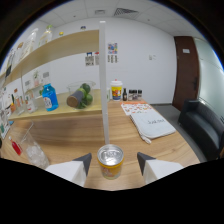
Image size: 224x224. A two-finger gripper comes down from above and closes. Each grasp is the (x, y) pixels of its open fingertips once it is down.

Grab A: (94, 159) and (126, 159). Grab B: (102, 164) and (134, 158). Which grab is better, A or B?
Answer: A

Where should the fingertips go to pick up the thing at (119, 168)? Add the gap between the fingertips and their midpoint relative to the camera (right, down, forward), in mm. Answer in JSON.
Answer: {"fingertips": [[93, 161], [127, 160]], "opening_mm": 74, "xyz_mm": [-3, 107, 171]}

